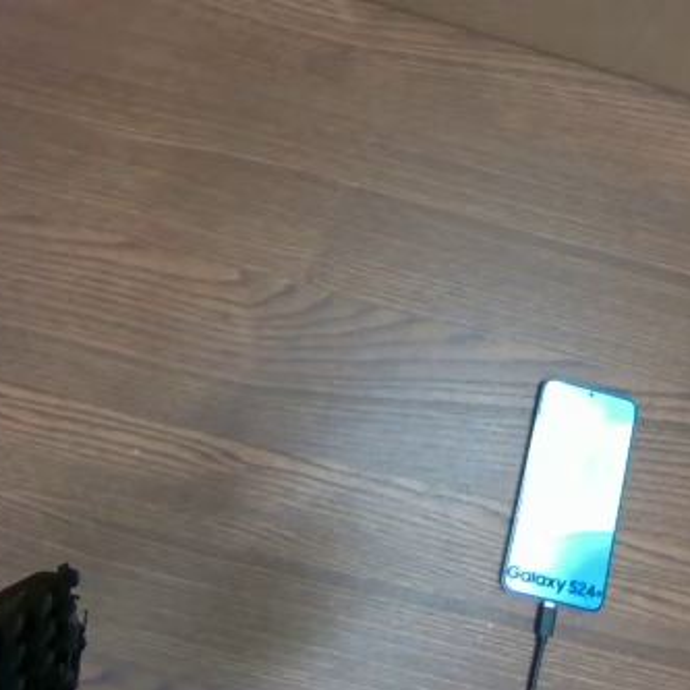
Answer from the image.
Along the direction of approach, how far does the phone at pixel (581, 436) lie ahead of the tips?
A) 9 inches
B) 5 inches
C) 14 inches
D) 23 inches
C
Is the phone left or right of the robot hand?
A) right
B) left
A
